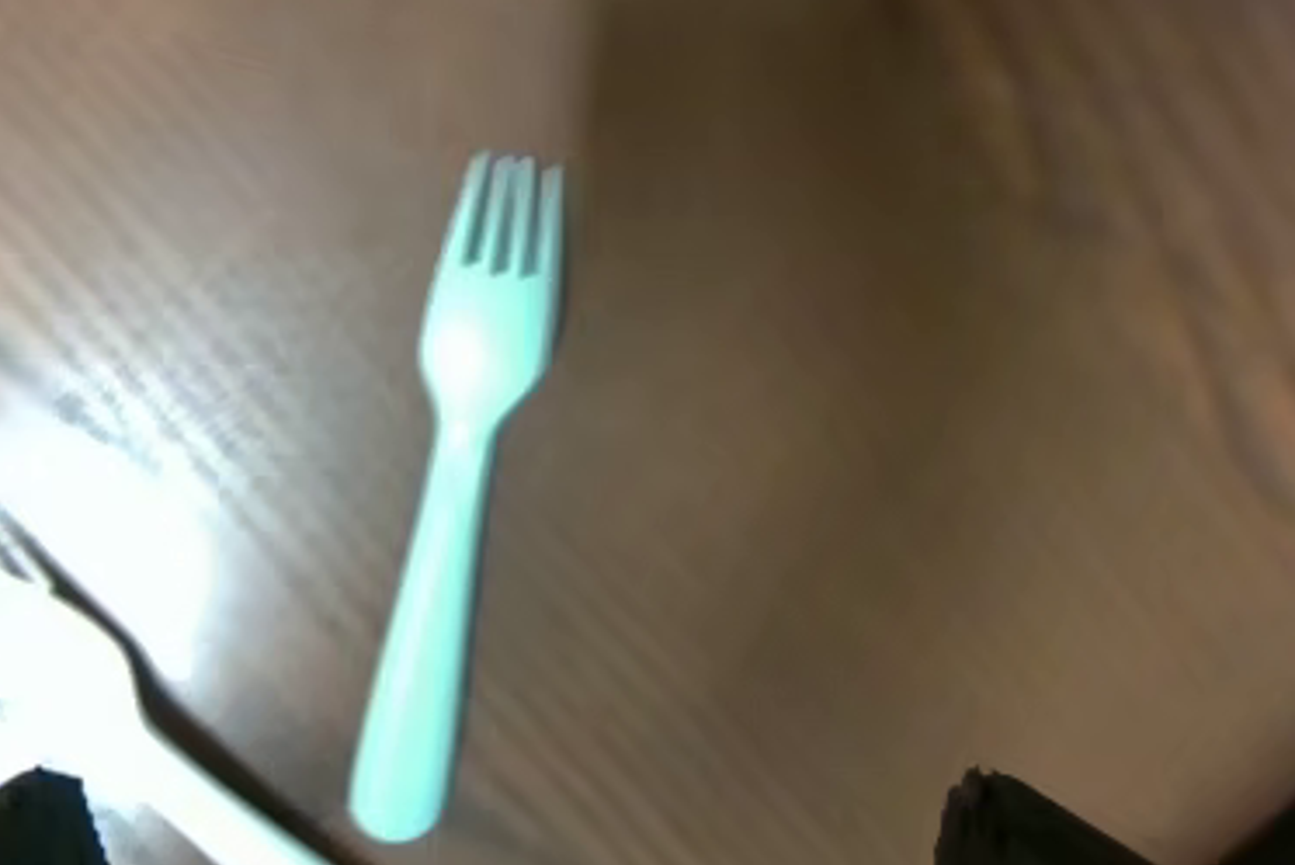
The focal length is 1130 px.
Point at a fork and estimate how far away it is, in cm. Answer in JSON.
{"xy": [491, 300], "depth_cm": 23.4}
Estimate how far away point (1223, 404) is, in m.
0.258
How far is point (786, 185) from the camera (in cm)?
24.1
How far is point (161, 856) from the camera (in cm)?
27.1
